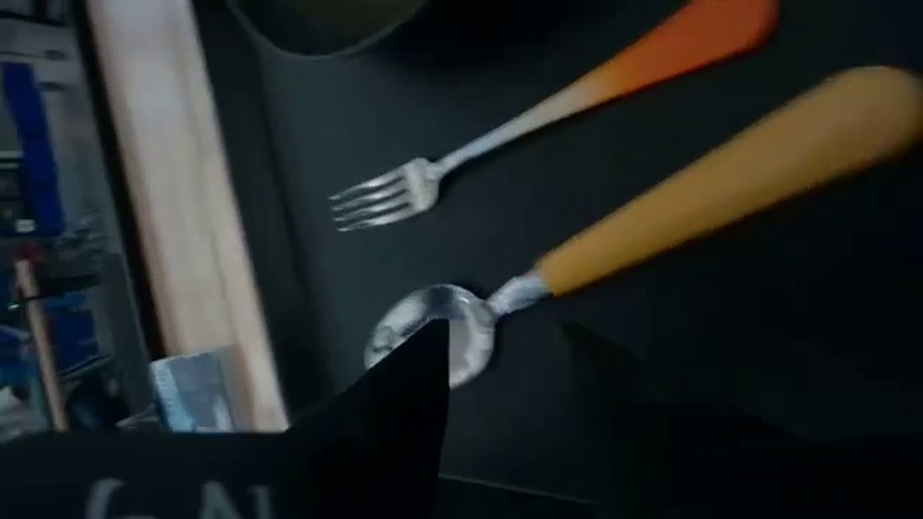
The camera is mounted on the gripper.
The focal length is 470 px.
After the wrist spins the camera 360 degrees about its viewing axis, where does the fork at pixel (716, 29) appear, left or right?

Right

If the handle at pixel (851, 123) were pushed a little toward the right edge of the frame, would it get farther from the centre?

Yes

